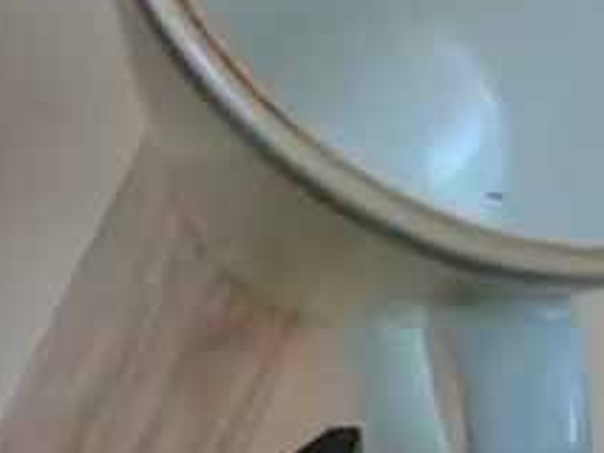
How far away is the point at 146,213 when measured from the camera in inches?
7.91

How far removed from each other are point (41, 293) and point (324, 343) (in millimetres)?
58

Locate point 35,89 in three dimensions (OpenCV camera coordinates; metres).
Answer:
(-0.054, -0.028, 0.203)

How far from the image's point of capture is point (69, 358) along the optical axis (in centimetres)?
19.2

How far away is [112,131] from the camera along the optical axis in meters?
0.20

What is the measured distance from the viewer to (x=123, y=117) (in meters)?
0.20

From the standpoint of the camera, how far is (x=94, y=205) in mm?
199

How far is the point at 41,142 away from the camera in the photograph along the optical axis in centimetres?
20.0

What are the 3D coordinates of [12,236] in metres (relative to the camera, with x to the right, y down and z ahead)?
(-0.057, 0.002, 0.196)

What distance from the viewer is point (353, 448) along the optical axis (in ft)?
0.32

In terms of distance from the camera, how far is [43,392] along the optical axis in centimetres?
19.0

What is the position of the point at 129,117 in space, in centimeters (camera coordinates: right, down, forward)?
(-3.5, -2.3, 20.5)

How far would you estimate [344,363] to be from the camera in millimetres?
200
